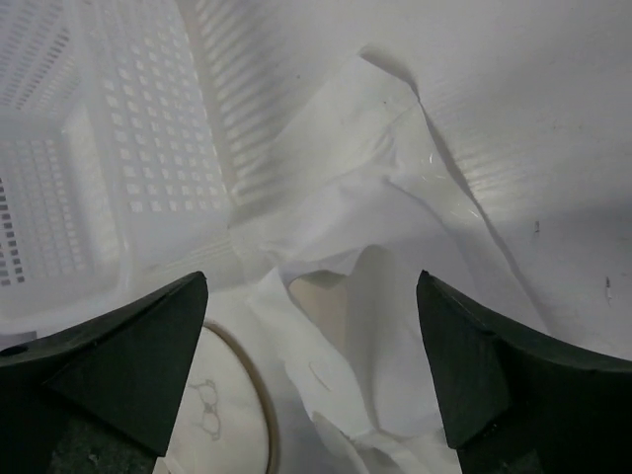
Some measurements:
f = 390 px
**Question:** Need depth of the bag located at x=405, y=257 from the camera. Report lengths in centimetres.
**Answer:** 21.7 centimetres

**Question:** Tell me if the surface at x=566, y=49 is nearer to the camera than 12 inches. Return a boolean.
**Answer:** True

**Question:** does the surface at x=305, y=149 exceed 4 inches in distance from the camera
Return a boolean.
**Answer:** True

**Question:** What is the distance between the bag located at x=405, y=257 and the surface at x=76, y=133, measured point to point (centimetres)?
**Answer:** 43.0 centimetres

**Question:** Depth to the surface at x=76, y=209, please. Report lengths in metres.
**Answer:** 0.465 metres

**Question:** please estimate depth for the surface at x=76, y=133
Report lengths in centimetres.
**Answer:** 45.1 centimetres

